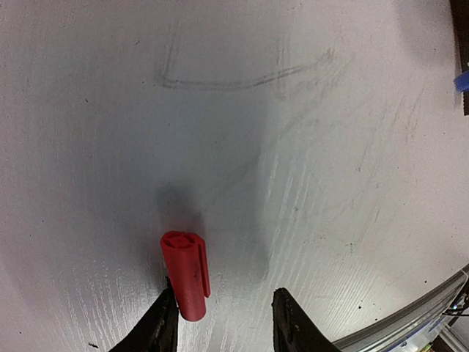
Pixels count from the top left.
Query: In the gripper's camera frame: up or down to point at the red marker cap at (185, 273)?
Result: up
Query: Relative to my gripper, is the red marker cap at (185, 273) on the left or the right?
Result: left
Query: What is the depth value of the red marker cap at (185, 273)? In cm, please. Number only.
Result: 8
